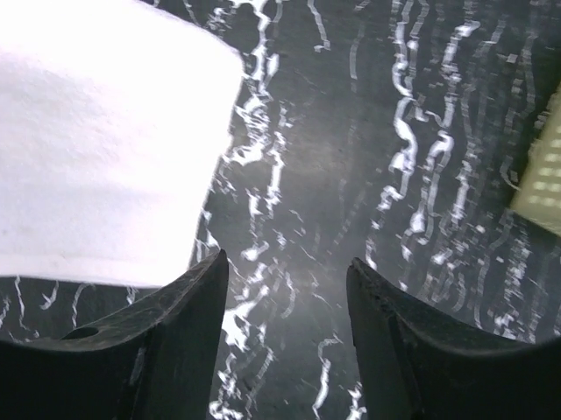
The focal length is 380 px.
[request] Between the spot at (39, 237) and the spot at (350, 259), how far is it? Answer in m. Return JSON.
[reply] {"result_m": 0.235}
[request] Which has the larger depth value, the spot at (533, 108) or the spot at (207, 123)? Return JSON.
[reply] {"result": "spot at (533, 108)"}
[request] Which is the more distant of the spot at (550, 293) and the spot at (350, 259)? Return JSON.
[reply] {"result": "spot at (550, 293)"}
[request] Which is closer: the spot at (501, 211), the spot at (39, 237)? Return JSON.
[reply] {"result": "spot at (39, 237)"}
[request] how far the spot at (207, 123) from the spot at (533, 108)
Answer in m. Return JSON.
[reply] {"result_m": 0.325}
